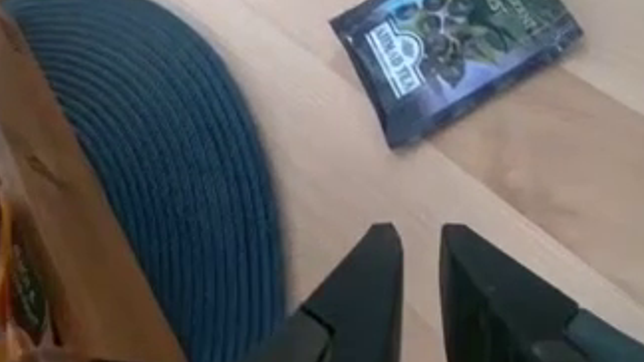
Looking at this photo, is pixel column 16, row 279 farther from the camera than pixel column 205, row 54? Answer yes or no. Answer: No
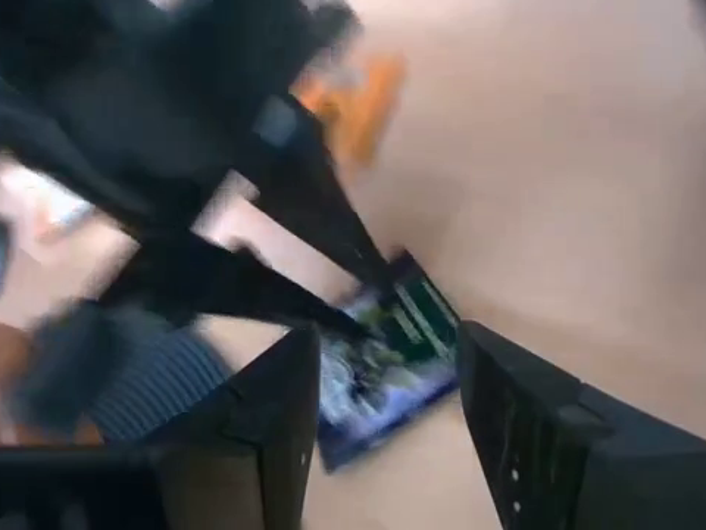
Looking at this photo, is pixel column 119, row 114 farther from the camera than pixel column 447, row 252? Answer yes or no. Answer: No
